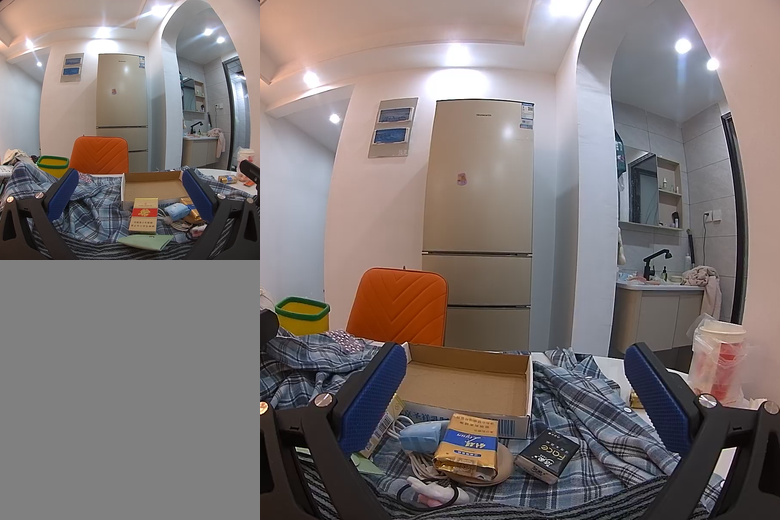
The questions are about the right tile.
depth of point (341, 175) relative to the bagged cup at (717, 360), how much more
Roughly is fine. Point (341, 175) is farther by 127 centimeters.
Tell me how far into the scene the blue tissue pack at (423, 435) sits, measured from the camera. Roughly is fine. The camera is 20 centimeters from the blue tissue pack at (423, 435).
From where this photo was taken, how far away is the gold packet at (468, 450)? Roughly is fine. Around 19 centimeters.
